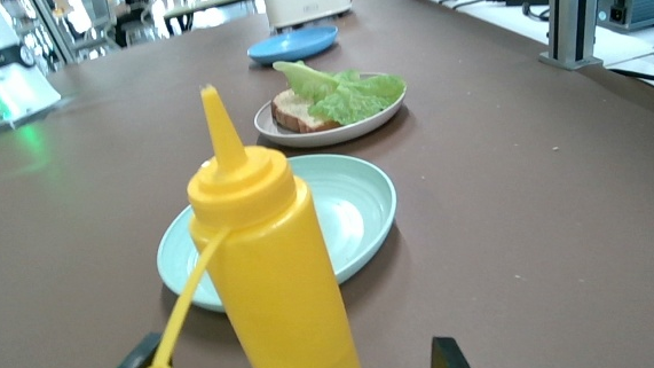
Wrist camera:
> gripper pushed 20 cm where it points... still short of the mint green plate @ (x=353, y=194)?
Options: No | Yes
Yes
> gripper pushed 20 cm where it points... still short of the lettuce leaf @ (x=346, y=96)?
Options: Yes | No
Yes
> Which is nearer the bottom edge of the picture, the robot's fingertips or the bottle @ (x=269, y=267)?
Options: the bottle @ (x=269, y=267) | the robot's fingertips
the robot's fingertips
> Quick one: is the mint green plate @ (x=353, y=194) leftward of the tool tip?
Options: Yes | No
No
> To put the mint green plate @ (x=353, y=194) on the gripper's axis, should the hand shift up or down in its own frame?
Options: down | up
up
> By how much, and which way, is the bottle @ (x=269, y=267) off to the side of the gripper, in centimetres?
Left 1.2 cm.
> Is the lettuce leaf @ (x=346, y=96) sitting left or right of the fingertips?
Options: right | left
right
